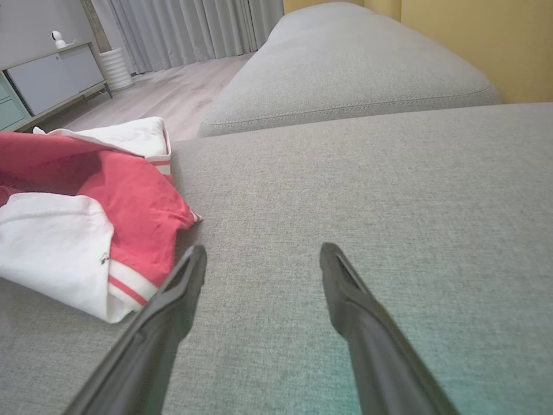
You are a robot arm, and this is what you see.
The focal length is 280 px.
- Estimate how far from the lens the point at <227, 267> is. Give it in meters.
- 0.17 m
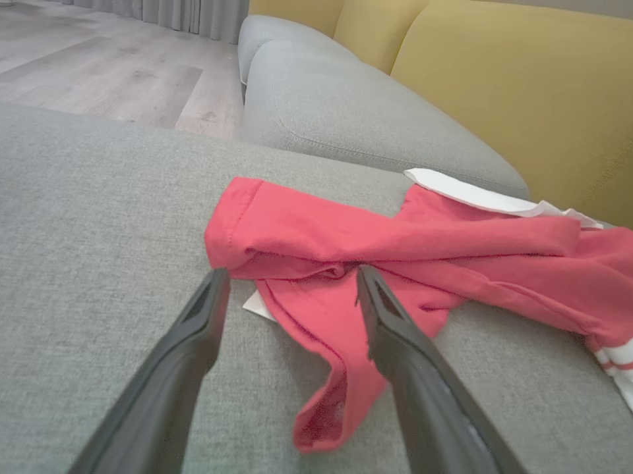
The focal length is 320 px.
- Estimate how far from the lens the point at <583, 246> is. Give it in meters.
- 0.23 m
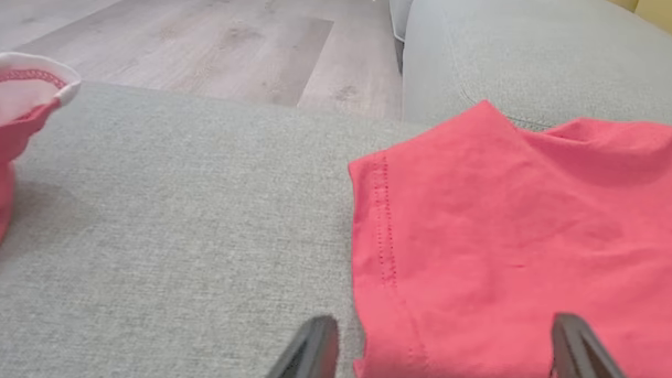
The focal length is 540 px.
- Estimate how far from the lens the point at <374, 87> is. Give it in meters.
- 1.68 m
